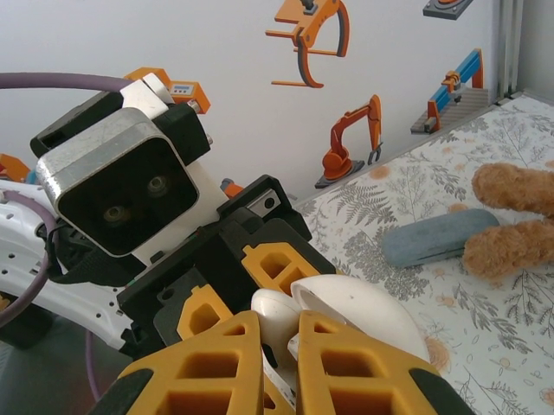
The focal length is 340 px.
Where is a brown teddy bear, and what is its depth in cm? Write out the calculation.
Pixel: (499, 251)
Endpoints: (508, 163), (508, 274)
Apparent span = 274 − 163 = 111 px
True span ≈ 14.0 cm
Depth = focal length × true span / apparent span = 340 × 14.0 / 111 = 42.9 cm
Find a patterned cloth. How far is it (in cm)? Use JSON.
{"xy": [489, 332], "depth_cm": 40.2}
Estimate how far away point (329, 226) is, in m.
0.627
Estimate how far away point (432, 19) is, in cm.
63.4
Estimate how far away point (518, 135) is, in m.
0.611
